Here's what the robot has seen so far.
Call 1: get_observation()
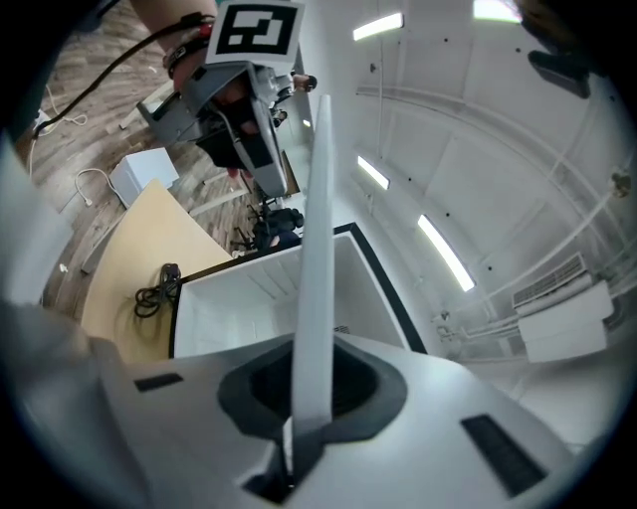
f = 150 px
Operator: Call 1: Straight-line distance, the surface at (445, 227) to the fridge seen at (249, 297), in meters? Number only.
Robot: 2.8
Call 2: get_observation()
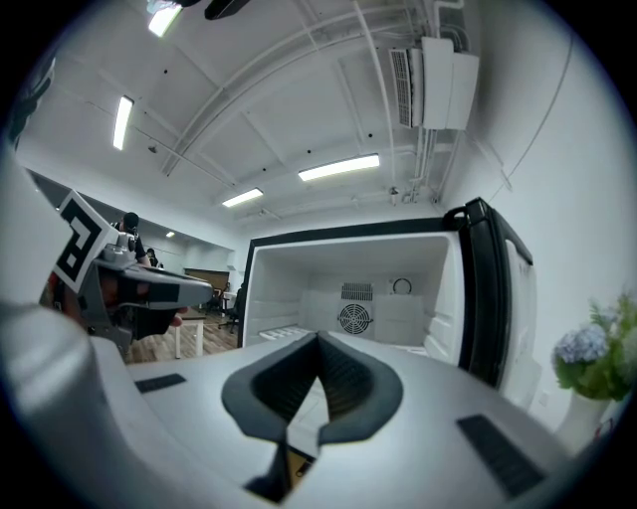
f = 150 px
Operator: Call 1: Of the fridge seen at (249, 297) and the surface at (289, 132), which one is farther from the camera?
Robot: surface at (289, 132)
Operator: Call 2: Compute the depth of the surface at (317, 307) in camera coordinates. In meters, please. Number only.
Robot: 0.4
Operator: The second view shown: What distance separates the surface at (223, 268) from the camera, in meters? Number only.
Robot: 4.2
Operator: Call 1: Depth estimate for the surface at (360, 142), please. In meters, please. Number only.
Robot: 3.3
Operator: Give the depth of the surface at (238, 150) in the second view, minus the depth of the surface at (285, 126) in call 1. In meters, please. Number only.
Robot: -2.2
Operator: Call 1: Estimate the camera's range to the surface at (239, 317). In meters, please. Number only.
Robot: 0.4
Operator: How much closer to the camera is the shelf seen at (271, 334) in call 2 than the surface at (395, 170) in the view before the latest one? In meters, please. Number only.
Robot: 2.5
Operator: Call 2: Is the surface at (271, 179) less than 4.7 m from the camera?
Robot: Yes.
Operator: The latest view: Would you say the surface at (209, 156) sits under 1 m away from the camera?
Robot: No.
